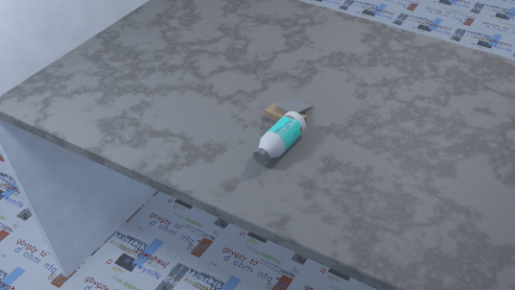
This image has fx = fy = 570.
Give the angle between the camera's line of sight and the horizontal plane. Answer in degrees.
41
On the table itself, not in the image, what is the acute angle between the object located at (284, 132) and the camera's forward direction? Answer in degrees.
38
